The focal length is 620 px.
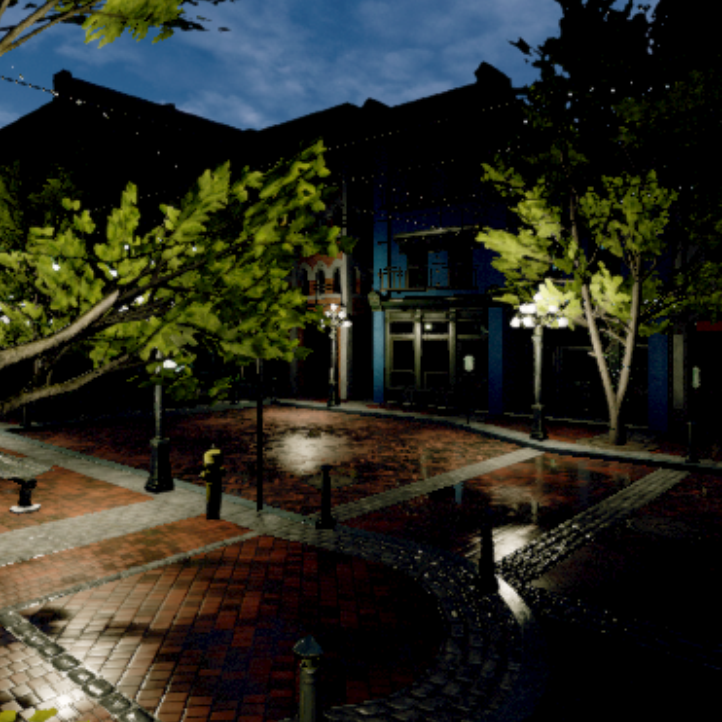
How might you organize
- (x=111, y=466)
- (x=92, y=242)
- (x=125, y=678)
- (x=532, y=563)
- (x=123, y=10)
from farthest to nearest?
(x=92, y=242), (x=111, y=466), (x=532, y=563), (x=125, y=678), (x=123, y=10)

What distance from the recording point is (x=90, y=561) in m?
7.53

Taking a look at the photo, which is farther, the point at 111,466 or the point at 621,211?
the point at 621,211

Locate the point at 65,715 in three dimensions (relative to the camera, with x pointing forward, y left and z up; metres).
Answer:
(4.60, 2.11, -2.52)

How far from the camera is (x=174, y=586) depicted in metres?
6.81

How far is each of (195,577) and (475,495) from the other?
5.51 meters

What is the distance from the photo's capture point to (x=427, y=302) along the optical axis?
2215 centimetres

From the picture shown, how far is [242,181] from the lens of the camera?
3.21 meters

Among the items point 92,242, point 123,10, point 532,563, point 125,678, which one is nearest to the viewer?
point 123,10

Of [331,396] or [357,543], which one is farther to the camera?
[331,396]

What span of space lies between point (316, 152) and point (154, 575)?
18.2 ft

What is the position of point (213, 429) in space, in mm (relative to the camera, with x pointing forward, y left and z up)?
(18222, 4300, -1937)

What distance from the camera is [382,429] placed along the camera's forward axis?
60.2 feet

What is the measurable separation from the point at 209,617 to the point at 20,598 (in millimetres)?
2092

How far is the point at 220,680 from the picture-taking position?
504 cm

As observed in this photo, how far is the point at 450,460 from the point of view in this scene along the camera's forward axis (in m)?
14.0

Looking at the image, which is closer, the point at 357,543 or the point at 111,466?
the point at 357,543

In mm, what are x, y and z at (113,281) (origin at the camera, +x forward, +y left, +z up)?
(4569, 1825, 597)

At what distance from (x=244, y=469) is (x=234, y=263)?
911cm

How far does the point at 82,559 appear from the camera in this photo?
24.9 ft

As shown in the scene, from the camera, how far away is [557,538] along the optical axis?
28.8ft

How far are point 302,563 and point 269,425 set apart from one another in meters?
11.7

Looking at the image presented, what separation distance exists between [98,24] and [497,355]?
18174mm
